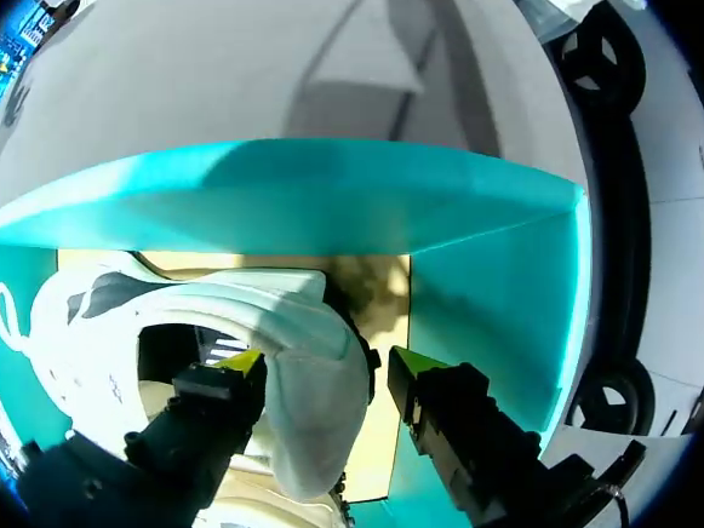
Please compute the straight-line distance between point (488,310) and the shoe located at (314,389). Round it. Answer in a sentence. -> The vector from point (488,310) to the shoe located at (314,389) has a length of 7 cm.
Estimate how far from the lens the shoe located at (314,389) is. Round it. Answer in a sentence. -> The scene depth at the shoe located at (314,389) is 8 cm.
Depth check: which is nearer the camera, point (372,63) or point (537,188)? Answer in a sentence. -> Of the two, point (372,63) and point (537,188), the one nearest the camera is point (537,188).
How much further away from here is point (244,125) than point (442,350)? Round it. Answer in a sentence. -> From the viewpoint, point (244,125) is farther than point (442,350) by approximately 3 cm.
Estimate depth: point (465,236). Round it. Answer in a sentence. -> Point (465,236) has a depth from the camera of 10 cm.
